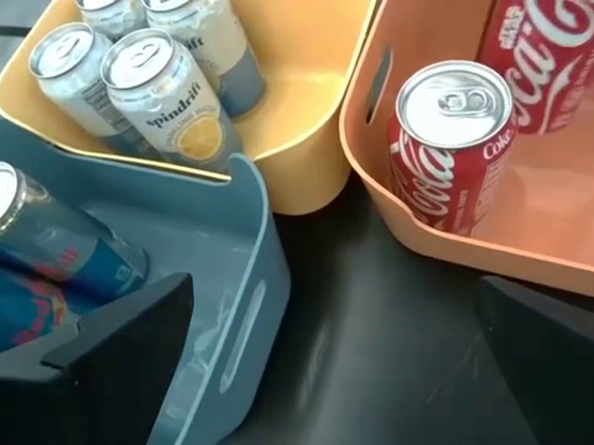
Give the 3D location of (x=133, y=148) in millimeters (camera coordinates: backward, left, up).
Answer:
(-355, 145, 65)

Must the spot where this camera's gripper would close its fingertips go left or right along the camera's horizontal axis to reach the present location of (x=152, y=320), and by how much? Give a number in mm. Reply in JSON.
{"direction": "left", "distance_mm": 41}

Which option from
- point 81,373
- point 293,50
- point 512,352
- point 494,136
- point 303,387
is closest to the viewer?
point 81,373

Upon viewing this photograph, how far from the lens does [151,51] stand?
0.277 m

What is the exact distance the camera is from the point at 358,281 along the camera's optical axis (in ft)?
0.999

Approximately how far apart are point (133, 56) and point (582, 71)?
0.920 ft

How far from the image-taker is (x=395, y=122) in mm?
207

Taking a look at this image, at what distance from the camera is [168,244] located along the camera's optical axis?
352 mm

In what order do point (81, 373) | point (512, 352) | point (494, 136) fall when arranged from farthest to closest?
point (494, 136), point (512, 352), point (81, 373)

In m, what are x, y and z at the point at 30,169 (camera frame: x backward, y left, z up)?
(-0.330, 0.220, 0.043)

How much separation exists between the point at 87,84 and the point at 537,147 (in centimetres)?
34.5

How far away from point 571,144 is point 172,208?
1.048 feet

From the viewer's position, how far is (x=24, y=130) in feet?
0.984

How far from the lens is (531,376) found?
0.084 metres

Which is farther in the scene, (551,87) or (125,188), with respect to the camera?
(125,188)

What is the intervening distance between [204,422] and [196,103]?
0.208 meters

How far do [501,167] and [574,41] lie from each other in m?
0.073

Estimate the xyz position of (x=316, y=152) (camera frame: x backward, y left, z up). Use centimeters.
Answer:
(-24.5, -1.2, 4.2)

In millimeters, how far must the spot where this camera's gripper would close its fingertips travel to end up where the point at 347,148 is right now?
114

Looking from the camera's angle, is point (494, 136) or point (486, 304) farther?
point (494, 136)

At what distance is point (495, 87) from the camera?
0.197 m

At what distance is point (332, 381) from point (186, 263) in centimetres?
15.4

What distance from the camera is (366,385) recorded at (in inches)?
10.74

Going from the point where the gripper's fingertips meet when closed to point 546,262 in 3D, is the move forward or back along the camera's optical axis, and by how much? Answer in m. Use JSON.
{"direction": "forward", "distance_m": 0.097}

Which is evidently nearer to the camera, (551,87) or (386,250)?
(551,87)

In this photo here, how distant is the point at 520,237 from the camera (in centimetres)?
28.3

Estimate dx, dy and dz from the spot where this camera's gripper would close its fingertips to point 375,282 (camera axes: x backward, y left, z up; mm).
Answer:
(-192, -48, -25)
